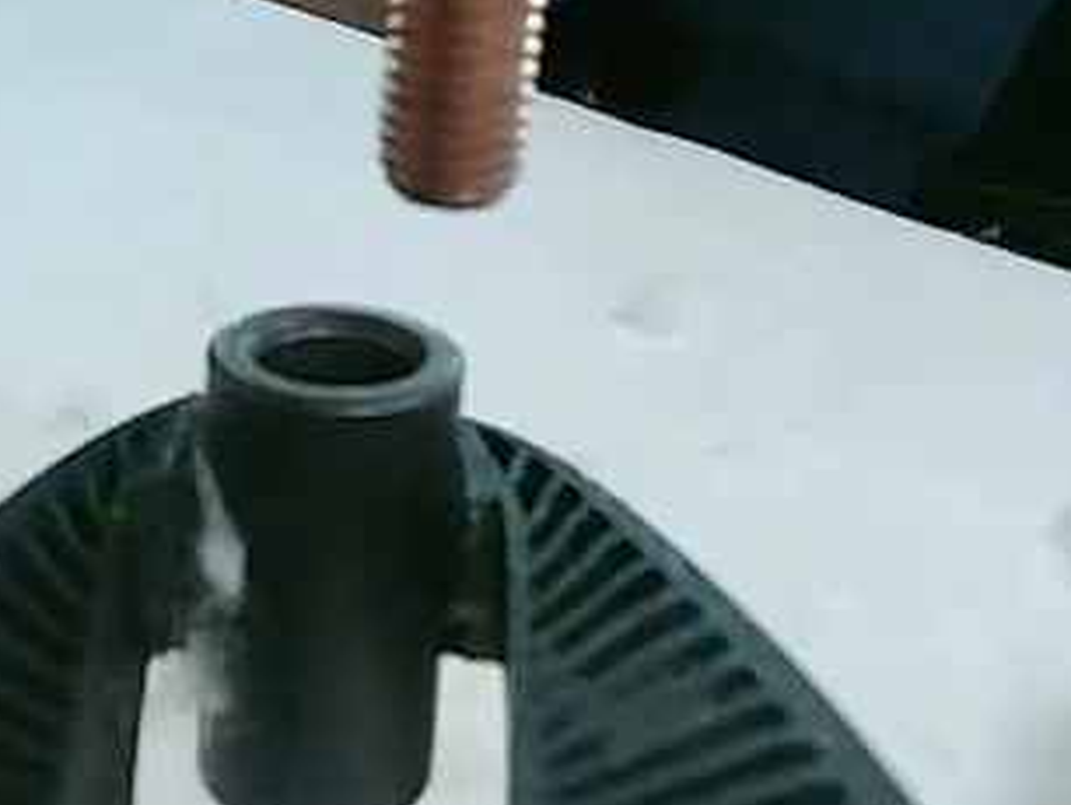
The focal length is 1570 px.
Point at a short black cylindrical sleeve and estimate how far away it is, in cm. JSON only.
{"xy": [334, 628], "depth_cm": 12.1}
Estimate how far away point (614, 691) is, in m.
0.099
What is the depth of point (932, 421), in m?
0.384
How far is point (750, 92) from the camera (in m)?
0.516
